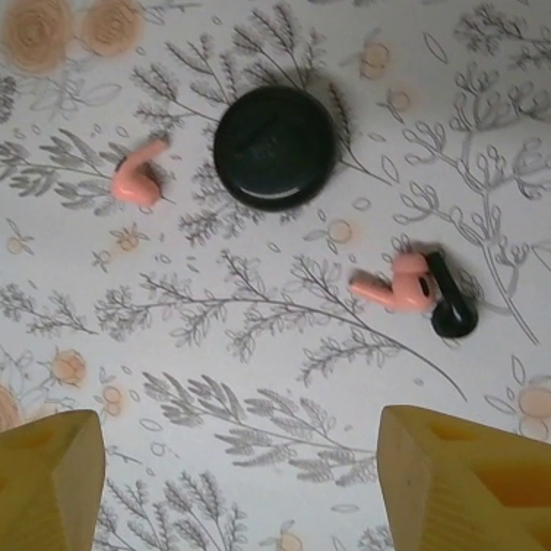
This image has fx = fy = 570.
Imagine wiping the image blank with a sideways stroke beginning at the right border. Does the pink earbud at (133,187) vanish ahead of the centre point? no
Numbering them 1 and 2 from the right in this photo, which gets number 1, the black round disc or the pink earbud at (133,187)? the black round disc
